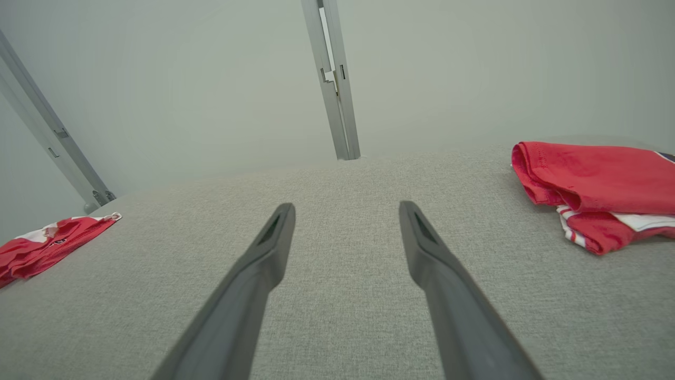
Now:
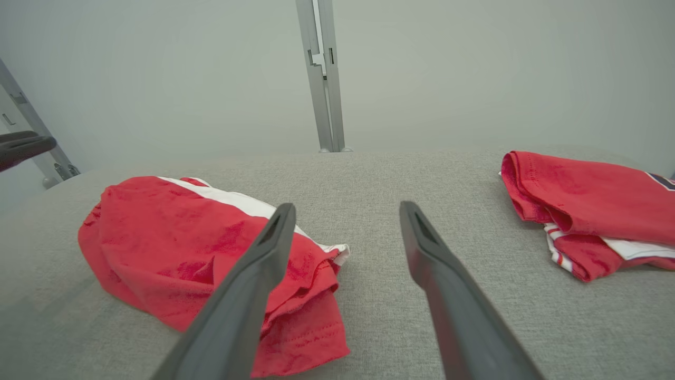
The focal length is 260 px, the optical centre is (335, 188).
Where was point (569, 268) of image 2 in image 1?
[583, 243]
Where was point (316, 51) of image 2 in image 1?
[328, 69]
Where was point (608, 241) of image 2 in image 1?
[619, 216]
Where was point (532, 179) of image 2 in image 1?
[542, 166]
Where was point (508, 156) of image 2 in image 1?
[517, 147]
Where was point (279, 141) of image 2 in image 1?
[298, 155]
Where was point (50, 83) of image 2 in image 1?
[87, 117]
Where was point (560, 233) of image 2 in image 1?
[572, 212]
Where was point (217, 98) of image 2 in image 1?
[239, 119]
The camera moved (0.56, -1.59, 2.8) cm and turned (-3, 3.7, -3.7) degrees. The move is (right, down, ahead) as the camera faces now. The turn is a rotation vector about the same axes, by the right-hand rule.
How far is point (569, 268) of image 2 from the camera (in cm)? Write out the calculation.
Same point in image 1: (583, 243)
Lens distortion: too large to triangulate
Estimated depth ~ 20.8 cm
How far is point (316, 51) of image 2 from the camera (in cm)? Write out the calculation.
Same point in image 1: (328, 69)
Lens distortion: small
With the camera's turn undone = (328, 69) rotated by (3, -3.7, 3.7) degrees = (319, 51)
Shift in x = 319 - 316 = 3 px, too small to triangulate
Estimated depth ~ 63.8 cm
